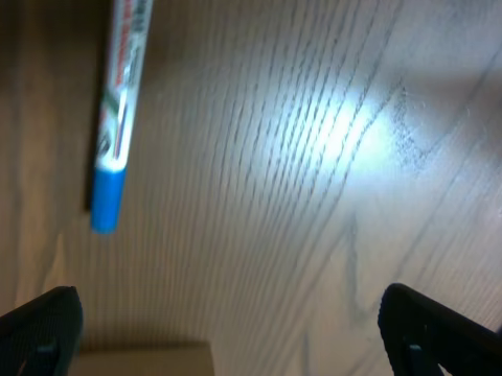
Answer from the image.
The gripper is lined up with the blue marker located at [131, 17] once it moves 4.1 centimeters to the left and 7.7 centimeters up.
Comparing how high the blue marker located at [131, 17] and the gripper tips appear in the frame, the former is higher.
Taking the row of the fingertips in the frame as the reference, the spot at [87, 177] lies above it.
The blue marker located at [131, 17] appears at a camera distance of 14.2 centimeters.
